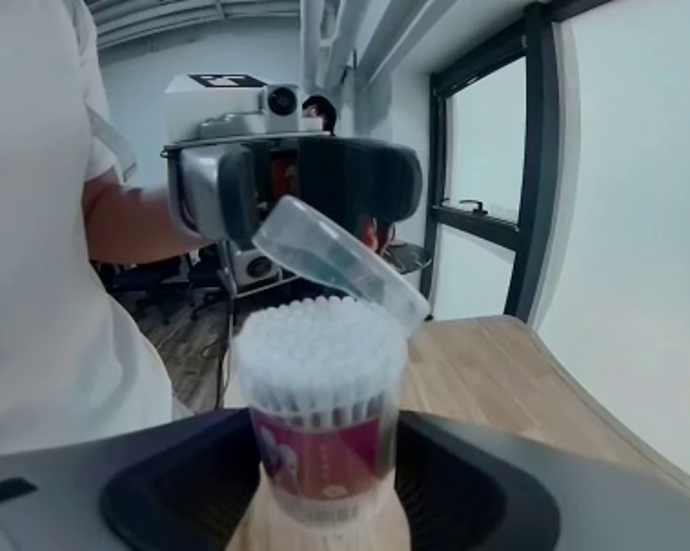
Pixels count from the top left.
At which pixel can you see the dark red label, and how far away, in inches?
column 323, row 453, 3 inches
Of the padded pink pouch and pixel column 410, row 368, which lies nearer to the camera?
No padded pink pouch in this image.
